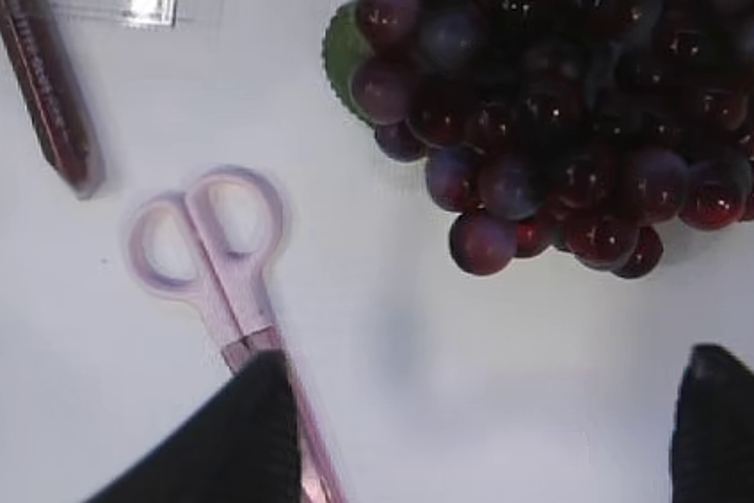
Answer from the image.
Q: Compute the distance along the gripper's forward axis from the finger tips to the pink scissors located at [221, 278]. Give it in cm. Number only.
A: 15.1
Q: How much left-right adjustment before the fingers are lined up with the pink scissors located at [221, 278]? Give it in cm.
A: left 8.2
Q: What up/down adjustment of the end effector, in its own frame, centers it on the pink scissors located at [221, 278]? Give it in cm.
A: down 7.1
